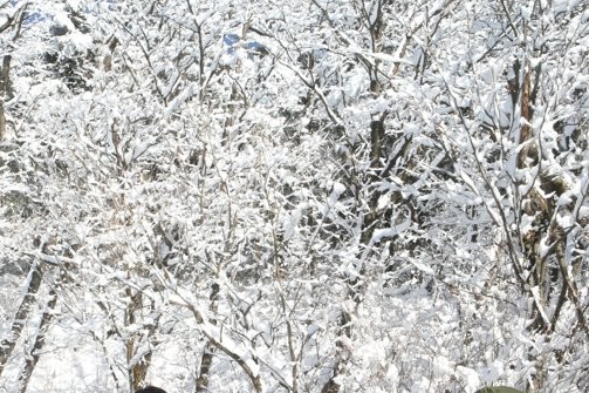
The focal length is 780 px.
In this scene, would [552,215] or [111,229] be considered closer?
[552,215]

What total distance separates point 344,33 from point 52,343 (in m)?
8.71

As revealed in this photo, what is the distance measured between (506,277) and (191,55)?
22.9ft

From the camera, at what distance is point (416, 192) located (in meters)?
7.55

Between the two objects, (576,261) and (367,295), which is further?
(367,295)

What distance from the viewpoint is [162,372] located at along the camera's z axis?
10920 millimetres

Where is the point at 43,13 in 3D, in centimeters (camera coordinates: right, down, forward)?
(-391, -284, 1215)

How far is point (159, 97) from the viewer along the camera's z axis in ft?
37.2

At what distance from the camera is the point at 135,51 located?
11890mm

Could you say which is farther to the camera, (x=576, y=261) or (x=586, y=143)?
(x=586, y=143)

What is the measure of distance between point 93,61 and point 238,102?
3.76 meters

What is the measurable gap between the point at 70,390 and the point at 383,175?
594 cm

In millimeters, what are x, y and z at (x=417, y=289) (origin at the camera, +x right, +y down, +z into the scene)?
(1345, 1025, 8725)

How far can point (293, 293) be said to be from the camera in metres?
7.71

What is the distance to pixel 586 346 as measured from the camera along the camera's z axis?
5.03m

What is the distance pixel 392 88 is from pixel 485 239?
1.66m

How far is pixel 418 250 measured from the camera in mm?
9515

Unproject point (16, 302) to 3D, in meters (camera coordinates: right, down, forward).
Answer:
(-4.85, 1.84, 13.29)

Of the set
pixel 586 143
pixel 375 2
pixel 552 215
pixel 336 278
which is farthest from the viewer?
pixel 375 2

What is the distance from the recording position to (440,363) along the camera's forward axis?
481 cm

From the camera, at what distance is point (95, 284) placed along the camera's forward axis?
862cm

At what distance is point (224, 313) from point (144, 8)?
6928 mm

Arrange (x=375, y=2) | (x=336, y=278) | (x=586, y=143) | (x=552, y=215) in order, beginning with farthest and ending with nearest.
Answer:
(x=375, y=2), (x=336, y=278), (x=586, y=143), (x=552, y=215)
